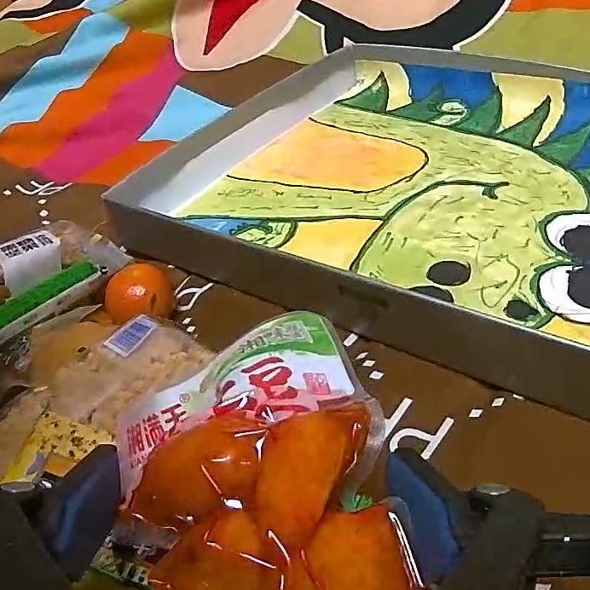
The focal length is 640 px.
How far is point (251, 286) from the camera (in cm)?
29.8
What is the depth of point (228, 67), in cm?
50.1
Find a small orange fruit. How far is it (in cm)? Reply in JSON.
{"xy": [137, 291], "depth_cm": 29.7}
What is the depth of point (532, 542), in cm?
7.8
